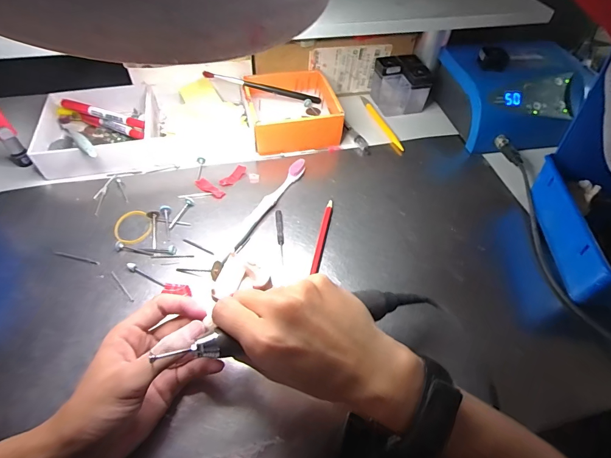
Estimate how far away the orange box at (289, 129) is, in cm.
49.5
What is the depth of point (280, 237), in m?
0.380
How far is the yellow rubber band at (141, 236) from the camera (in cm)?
38.6
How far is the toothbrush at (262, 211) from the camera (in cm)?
40.0
